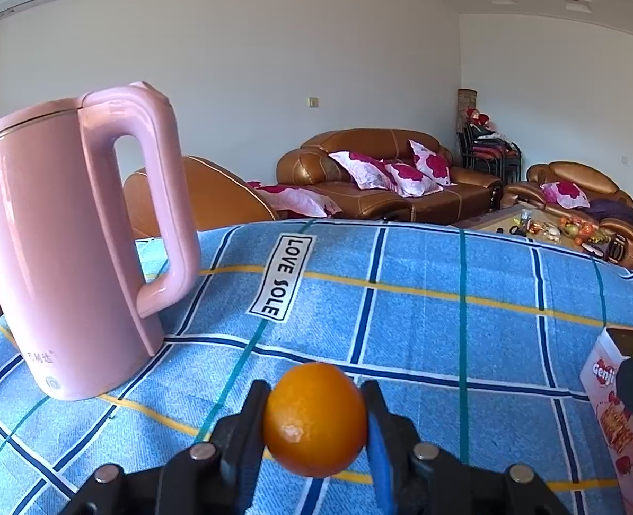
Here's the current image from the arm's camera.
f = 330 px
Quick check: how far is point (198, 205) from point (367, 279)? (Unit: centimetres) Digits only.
80.9
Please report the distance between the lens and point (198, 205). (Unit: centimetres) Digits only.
95.4
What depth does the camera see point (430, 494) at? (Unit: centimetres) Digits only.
5.6
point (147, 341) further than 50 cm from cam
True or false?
False.
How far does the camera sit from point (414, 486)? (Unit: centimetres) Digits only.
6.3
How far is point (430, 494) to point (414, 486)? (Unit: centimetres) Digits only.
0.7
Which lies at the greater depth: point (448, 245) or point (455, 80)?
point (455, 80)
